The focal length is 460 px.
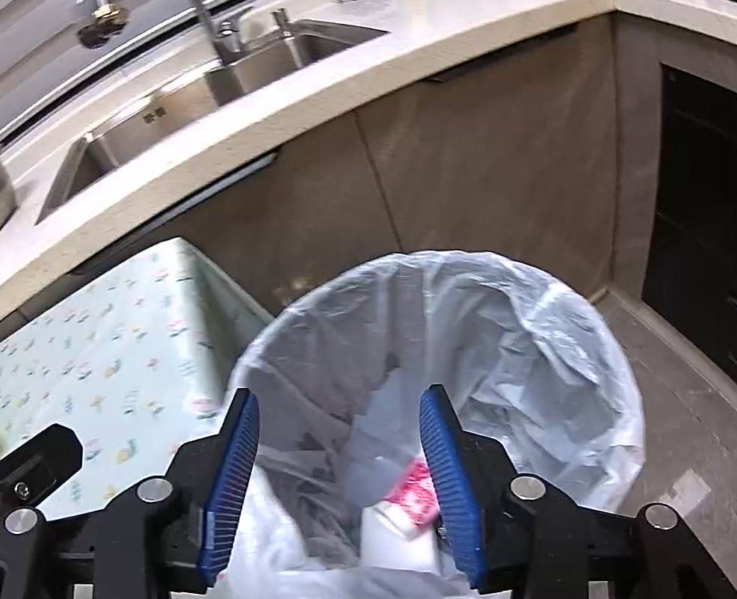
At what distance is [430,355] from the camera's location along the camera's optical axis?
39.8 cm

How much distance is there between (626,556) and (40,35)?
1.184 m

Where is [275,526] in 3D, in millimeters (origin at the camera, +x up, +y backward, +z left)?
(-113, -209, 45)

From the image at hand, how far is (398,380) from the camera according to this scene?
426 mm

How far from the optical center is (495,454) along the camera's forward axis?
92 millimetres

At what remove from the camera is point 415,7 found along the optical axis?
0.673 m

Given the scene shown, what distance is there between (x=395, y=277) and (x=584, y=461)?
18.5cm

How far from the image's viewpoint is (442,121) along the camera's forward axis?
23.58 inches

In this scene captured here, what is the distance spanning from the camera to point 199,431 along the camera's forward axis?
28.7 cm

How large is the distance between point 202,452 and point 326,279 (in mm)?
584

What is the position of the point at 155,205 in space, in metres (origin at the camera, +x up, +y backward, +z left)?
(0.107, -0.482, 0.241)

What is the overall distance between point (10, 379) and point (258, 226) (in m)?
0.365

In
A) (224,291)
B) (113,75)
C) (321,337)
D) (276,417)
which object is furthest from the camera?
(113,75)

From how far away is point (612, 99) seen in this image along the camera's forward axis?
71.6cm

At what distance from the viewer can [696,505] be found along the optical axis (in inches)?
28.08

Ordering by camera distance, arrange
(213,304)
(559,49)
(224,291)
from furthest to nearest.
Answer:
1. (559,49)
2. (224,291)
3. (213,304)

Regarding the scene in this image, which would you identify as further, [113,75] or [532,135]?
[113,75]

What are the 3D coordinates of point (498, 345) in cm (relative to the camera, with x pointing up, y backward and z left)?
(-3.7, -36.6, -10.5)

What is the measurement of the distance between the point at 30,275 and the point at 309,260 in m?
0.375

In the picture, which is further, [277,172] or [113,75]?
[113,75]

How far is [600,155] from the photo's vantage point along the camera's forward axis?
0.782 meters

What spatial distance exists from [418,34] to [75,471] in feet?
2.010

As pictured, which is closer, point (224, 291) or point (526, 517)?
point (526, 517)
